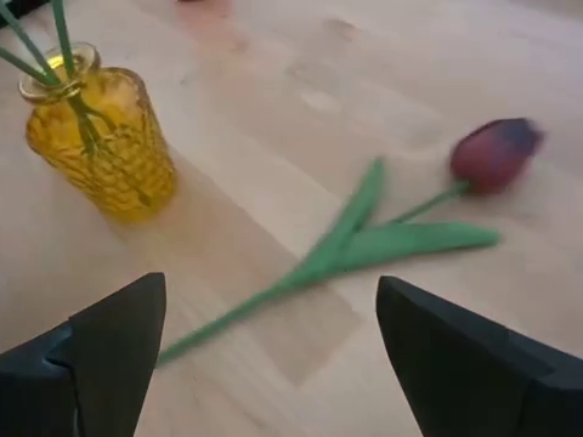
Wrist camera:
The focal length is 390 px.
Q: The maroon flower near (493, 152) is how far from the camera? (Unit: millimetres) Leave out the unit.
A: 203
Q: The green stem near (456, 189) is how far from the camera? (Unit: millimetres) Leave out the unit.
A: 224
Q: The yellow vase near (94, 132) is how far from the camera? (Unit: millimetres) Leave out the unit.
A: 207
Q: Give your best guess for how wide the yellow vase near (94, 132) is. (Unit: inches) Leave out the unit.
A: 2.7
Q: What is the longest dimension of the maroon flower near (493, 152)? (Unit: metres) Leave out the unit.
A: 0.048
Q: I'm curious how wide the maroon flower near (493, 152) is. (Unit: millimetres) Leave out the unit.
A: 32
